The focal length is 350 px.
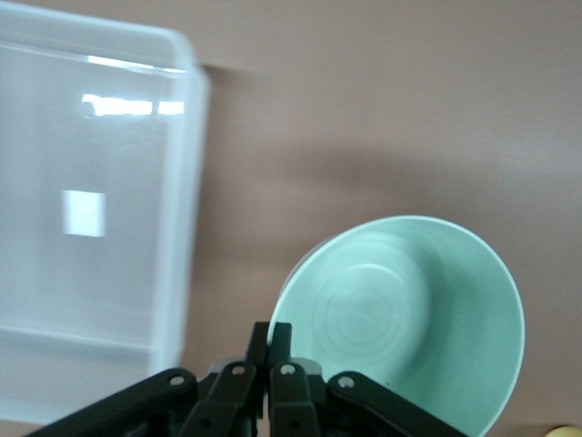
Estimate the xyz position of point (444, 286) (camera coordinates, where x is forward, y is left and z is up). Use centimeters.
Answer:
(19.1, -8.2, -3.5)

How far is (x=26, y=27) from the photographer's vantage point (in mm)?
276

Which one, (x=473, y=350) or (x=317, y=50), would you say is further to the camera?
(x=317, y=50)

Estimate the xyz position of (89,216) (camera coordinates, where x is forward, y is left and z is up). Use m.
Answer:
(0.357, 0.209, 0.006)

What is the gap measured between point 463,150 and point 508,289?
8.77 inches

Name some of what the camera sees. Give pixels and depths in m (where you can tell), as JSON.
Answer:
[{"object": "bowl", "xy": [409, 309], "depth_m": 0.203}, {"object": "clear bin", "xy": [91, 228]}]

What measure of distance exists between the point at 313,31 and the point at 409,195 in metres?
0.181

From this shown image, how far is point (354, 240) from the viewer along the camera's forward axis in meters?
0.190

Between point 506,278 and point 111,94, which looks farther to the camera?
point 111,94

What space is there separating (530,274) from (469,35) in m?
0.252

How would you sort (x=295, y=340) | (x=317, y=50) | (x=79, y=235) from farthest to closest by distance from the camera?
(x=79, y=235), (x=317, y=50), (x=295, y=340)

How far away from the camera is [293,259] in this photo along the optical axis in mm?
370

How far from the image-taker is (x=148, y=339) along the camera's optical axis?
1.276 feet

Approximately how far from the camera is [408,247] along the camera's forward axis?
19.0cm

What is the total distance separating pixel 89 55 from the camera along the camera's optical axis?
321mm

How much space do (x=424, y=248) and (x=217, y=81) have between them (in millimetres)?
248

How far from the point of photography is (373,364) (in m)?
0.206

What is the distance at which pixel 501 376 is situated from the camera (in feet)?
0.527
